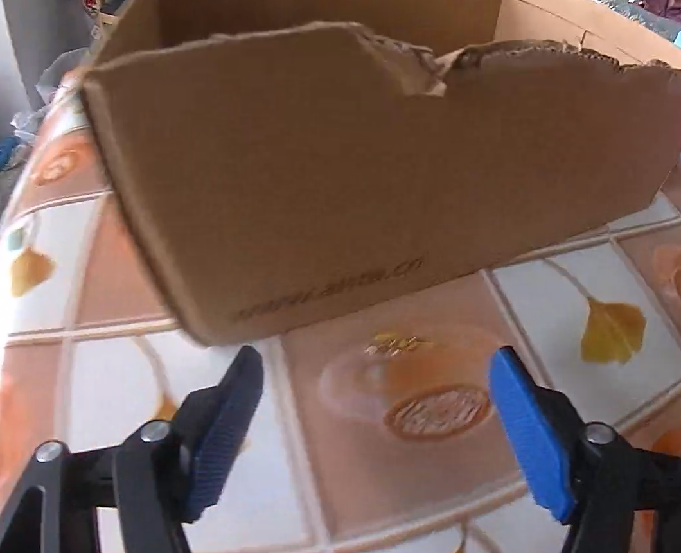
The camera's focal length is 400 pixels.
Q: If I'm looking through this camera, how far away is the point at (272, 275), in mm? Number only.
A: 127
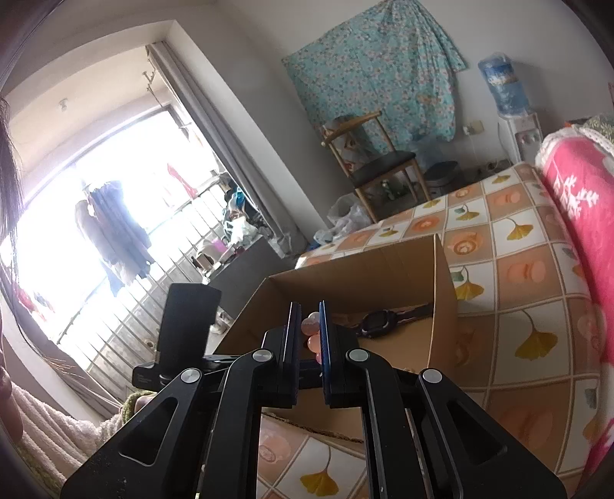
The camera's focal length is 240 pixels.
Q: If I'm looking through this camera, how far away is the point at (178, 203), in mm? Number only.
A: 2292
